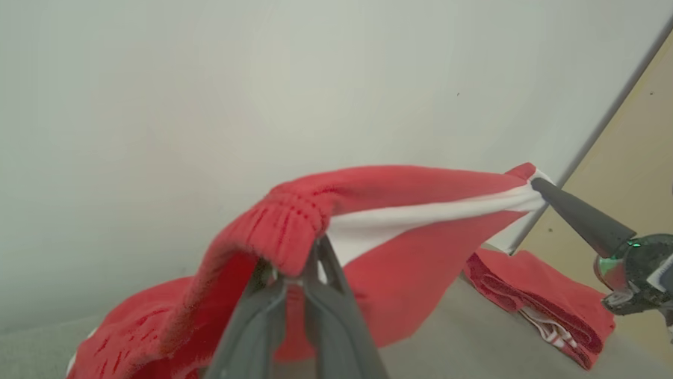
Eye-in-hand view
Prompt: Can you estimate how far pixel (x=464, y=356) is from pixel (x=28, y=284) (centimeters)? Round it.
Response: About 47 cm.

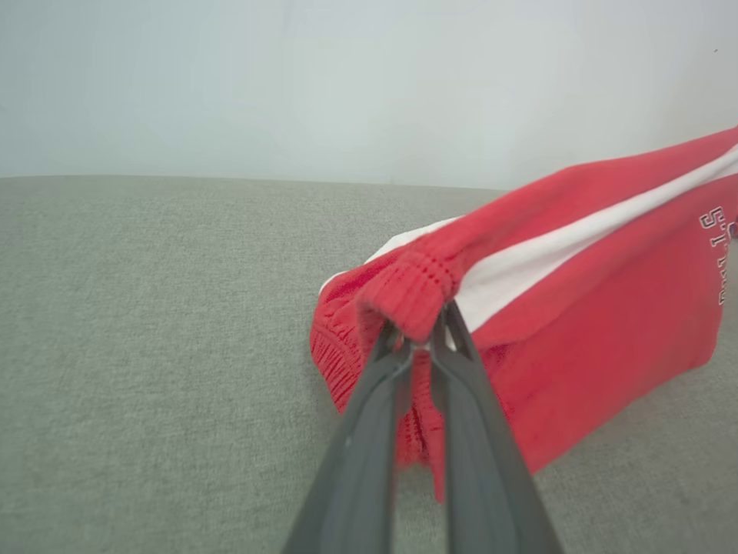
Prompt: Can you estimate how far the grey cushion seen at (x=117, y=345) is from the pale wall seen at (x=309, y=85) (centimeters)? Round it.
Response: About 42 cm.

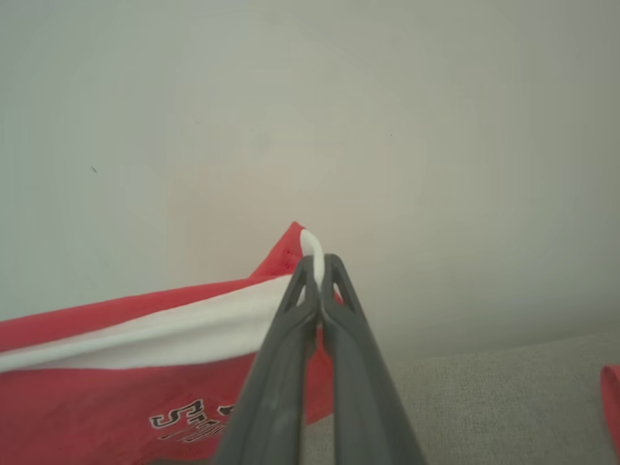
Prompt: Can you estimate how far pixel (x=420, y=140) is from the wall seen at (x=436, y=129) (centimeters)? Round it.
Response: About 2 cm.

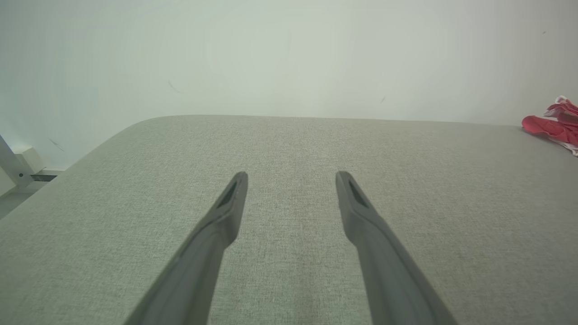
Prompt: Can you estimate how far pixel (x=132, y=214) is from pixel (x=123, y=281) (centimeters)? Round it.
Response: About 8 cm.

